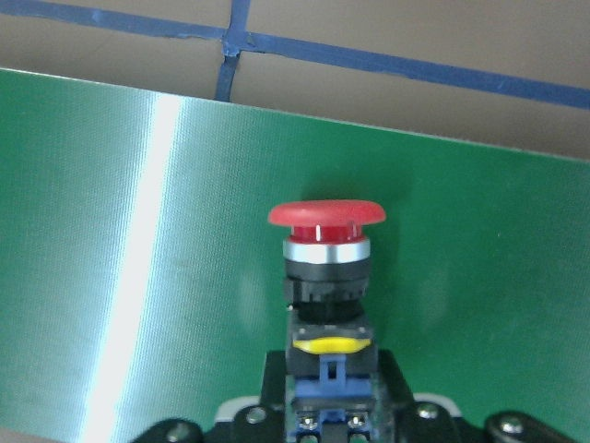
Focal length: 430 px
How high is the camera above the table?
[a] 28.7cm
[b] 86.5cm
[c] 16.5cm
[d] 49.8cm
[c] 16.5cm
